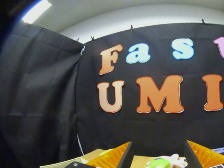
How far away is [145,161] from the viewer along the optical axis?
0.543m

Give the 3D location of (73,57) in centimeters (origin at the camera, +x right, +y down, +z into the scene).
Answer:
(-55.3, -40.6, 146.4)

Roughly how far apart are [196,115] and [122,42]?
1.078 meters

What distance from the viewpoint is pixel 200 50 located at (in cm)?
67.2

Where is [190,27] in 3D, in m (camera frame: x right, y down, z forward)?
(0.663, -0.673, 0.780)

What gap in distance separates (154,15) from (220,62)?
1.272m

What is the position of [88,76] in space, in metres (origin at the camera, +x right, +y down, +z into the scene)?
(-0.272, -0.102, 1.279)

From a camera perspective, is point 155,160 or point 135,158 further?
point 135,158

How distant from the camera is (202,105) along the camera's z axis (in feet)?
1.862

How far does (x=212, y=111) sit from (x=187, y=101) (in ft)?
0.681

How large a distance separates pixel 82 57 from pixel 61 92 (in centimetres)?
59.7

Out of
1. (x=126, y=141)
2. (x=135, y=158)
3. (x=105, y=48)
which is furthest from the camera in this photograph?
(x=105, y=48)

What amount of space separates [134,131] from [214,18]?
1893 millimetres

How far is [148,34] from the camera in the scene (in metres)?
1.013

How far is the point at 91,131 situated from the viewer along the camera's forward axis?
3.409ft

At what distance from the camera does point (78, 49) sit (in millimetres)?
1557

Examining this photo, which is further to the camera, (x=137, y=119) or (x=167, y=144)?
(x=137, y=119)

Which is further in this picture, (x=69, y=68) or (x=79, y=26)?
(x=79, y=26)

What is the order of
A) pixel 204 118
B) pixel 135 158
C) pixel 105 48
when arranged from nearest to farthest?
pixel 204 118, pixel 135 158, pixel 105 48

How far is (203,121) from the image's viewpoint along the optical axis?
53.0 centimetres

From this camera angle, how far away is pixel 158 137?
679mm

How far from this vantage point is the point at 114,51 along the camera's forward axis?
3.894 ft

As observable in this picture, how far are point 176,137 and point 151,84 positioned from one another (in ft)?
1.633
